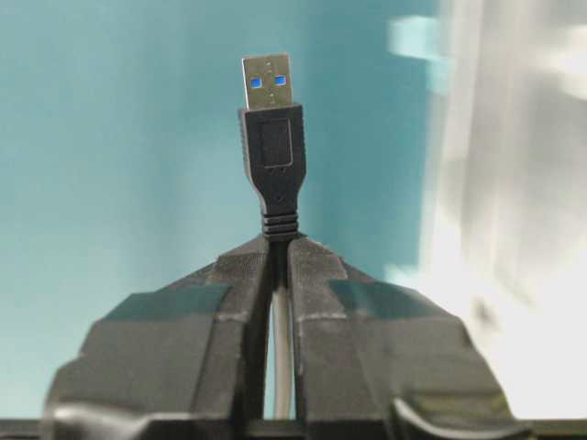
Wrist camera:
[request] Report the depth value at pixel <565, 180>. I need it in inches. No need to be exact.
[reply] around 8 in
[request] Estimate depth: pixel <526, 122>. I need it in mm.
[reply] around 186 mm
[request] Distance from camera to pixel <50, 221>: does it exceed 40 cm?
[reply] no
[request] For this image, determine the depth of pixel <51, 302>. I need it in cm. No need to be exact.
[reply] around 23 cm
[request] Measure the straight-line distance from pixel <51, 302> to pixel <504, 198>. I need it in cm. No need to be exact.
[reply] around 17 cm
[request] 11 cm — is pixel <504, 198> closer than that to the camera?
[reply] no
